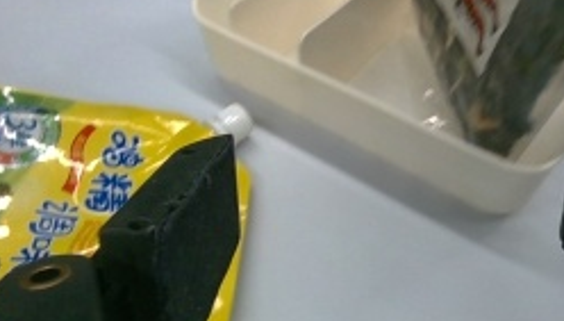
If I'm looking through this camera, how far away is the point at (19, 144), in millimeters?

approx. 269 millimeters

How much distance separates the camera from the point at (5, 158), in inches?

approx. 10.4 inches

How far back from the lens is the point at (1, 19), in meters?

approx. 0.380 meters

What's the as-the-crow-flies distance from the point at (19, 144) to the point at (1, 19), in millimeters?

approx. 160 millimeters

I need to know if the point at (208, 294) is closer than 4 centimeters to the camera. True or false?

false

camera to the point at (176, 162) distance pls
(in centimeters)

approx. 9.3 centimeters

